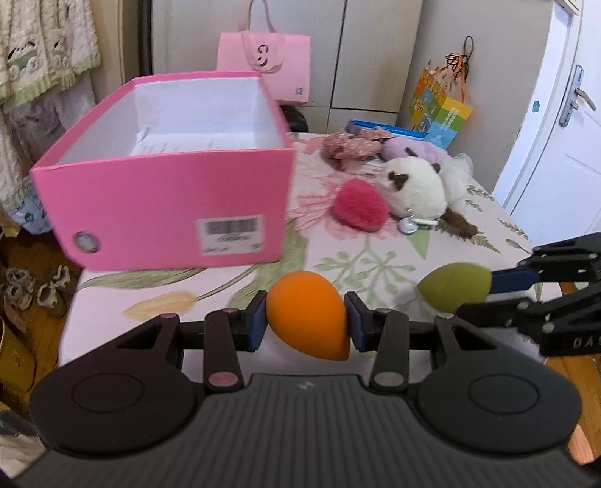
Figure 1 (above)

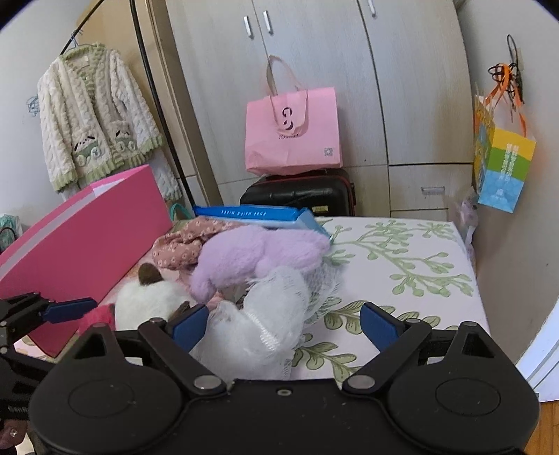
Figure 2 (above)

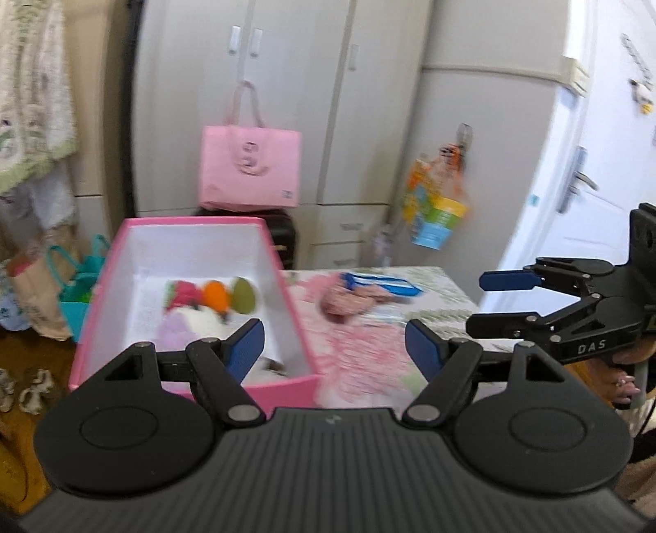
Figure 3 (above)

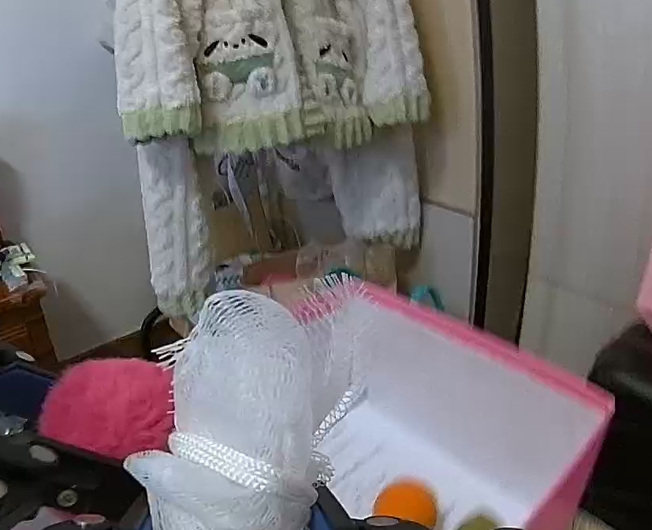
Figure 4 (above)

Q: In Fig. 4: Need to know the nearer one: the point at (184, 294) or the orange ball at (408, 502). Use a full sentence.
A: Between the point at (184, 294) and the orange ball at (408, 502), the one that comes first in depth is the orange ball at (408, 502).
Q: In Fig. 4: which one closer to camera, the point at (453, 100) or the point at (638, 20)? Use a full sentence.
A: In the comparison between the point at (453, 100) and the point at (638, 20), the closer to the camera is the point at (638, 20).
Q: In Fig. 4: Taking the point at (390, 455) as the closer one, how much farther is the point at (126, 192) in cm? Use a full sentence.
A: Compared with the point at (390, 455), the point at (126, 192) is farther from the lens by 110.3 centimetres.
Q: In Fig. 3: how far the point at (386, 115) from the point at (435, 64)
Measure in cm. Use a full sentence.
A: Going straight from the point at (386, 115) to the point at (435, 64) covers 30.9 centimetres.
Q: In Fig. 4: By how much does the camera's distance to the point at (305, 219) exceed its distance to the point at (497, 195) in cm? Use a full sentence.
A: The depth of the point at (305, 219) exceeds that of the point at (497, 195) by 34.5 centimetres.
